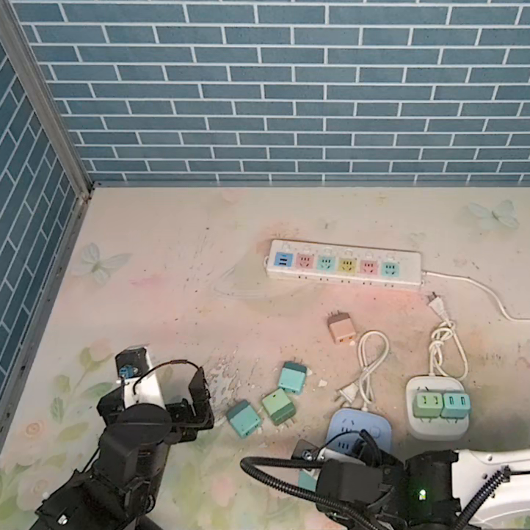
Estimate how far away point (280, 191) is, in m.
1.232
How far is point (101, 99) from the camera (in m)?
1.096
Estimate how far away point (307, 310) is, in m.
1.032
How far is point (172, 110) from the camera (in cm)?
111.9
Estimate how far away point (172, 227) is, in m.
1.164
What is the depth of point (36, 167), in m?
1.083
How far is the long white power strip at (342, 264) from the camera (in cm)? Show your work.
Endpoints: (264, 258), (421, 269)
Actual size ≈ 31.0 cm
Size in the image = √((421 - 264)² + (269 - 258)²) = 157 px
Focal length ≈ 540 px
Depth = focal length × actual size / size in the image = 540 × 31.0 / 157 = 106.6 cm
